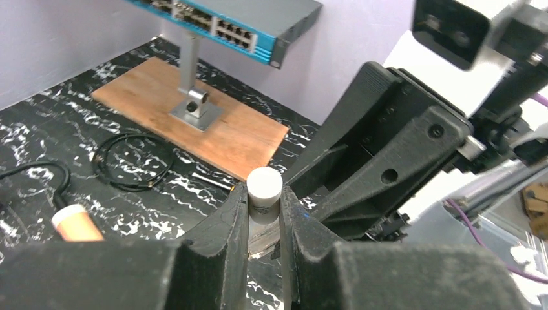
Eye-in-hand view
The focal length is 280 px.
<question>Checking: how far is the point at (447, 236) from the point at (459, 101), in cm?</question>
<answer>Looks like 69.0 centimeters.</answer>
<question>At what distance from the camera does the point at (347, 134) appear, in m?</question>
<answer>Somewhere near 0.172 meters.</answer>
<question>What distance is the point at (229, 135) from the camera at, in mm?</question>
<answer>Estimated at 691 millimeters.</answer>
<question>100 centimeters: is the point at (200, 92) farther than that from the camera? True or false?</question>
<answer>False.</answer>
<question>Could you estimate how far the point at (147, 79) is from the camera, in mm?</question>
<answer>The depth is 733 millimeters.</answer>
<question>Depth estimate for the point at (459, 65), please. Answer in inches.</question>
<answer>Around 6.0 inches.</answer>
